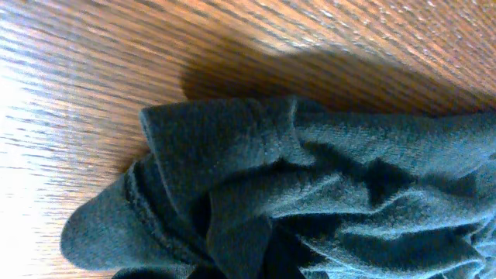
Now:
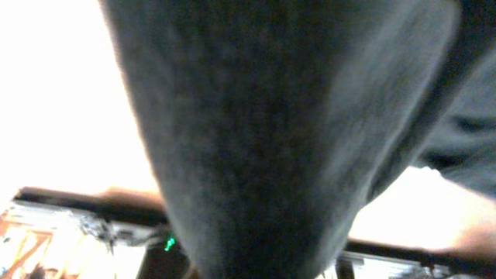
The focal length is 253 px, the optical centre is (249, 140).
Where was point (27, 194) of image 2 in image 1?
out of view
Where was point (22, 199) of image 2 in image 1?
out of view
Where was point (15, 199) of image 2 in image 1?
out of view
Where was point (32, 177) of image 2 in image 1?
out of view
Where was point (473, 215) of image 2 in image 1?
out of view
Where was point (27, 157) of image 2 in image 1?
out of view
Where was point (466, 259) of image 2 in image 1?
out of view
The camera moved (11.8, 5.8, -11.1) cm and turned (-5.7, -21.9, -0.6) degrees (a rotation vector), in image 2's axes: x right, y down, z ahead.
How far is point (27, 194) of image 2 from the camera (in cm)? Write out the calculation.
In image 1: out of view, so can't triangulate
Depth: about 31.5 cm
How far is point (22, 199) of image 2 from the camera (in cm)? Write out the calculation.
In image 1: out of view, so can't triangulate
Depth: about 31.1 cm
